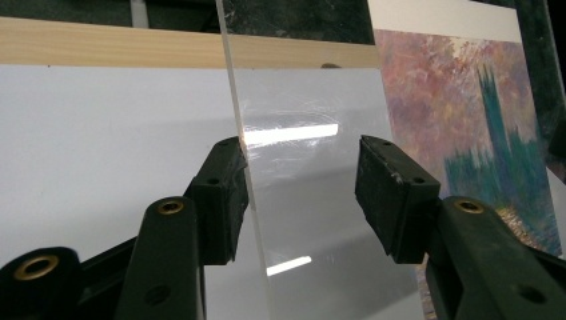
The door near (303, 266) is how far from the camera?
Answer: No door visible.
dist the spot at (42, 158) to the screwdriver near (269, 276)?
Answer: No screwdriver in this image.
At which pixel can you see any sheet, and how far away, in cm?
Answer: (299, 134), 12.1 centimeters
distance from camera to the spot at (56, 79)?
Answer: 25.3 centimeters.
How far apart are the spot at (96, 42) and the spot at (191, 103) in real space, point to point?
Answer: 13.5 centimeters.
